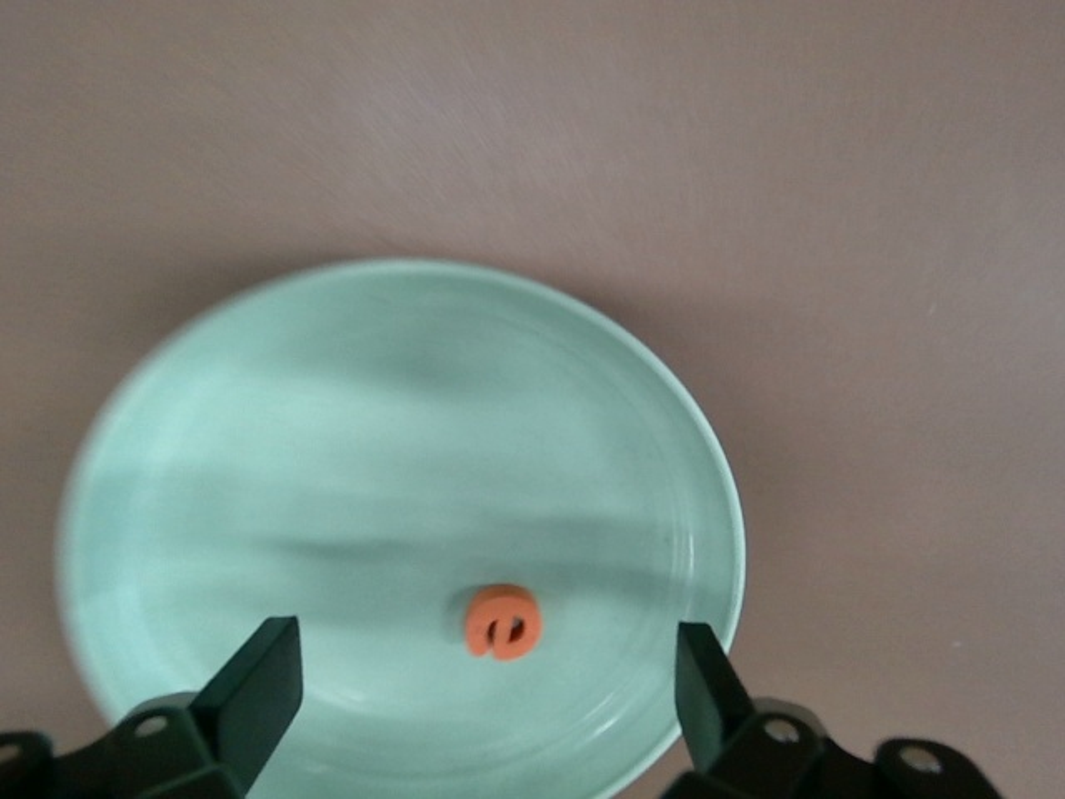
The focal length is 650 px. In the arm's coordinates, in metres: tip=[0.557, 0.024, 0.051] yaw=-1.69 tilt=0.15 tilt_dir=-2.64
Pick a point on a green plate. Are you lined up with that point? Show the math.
Green plate: at (200, 416)
Going straight down, the gripper lands at: (489, 550)
Offset right in the picture: about -0.082 m
Offset up in the picture: about 0.051 m
Picture right, in the arm's axes = (cos(yaw), sin(yaw)) = (cos(-1.69), sin(-1.69)) = (-0.119, -0.993)
Picture up, in the arm's axes = (-sin(yaw), cos(yaw)) = (0.993, -0.119)
Move = offset right * picture right + offset up * picture up = -0.082 * (-0.119, -0.993) + 0.051 * (0.993, -0.119) = (0.060, 0.075) m
Target = tip + move = (0.557, 0.024) + (0.060, 0.075) = (0.617, 0.099) m
Distance to move = sqrt(0.060^2 + 0.075^2) = 0.096 m
Lined up (within 0.02 m)? 0.096 >= 0.02, so no
